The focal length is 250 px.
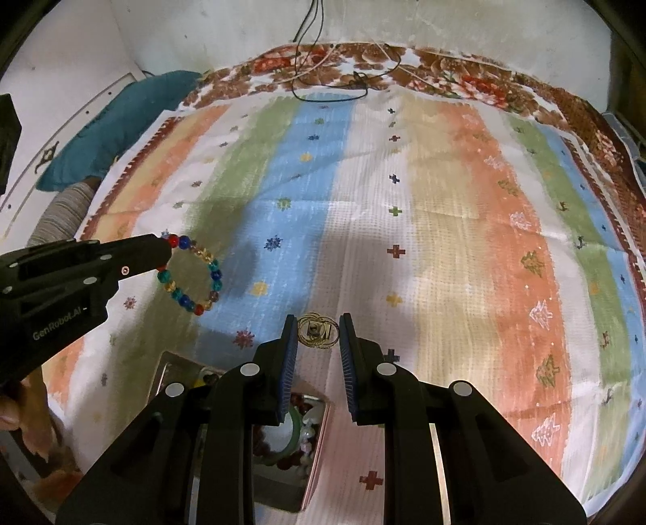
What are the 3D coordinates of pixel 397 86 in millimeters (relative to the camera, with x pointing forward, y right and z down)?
(487, 189, -445)

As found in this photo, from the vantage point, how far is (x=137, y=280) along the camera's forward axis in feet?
0.93

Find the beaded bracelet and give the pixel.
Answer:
(190, 275)

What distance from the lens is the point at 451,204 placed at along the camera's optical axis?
11.19 inches

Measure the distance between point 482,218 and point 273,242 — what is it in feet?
0.88

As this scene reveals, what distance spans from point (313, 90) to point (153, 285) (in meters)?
0.58

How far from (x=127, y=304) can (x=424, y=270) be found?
38.0 centimetres

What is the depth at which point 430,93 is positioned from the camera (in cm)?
48.2

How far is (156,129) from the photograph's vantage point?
569mm

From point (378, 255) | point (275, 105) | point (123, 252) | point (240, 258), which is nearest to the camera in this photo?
point (123, 252)

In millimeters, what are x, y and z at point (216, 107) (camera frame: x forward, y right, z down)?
(561, -303, -448)

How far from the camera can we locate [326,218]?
29.6cm

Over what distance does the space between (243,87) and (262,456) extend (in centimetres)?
85.6

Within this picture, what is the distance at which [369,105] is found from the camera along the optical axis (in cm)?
44.5

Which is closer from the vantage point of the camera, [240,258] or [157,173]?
[240,258]

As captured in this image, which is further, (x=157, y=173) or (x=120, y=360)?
(x=157, y=173)

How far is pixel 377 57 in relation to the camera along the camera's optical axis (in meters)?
0.56

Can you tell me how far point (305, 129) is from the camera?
1.370ft

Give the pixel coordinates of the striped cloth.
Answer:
[404, 182]
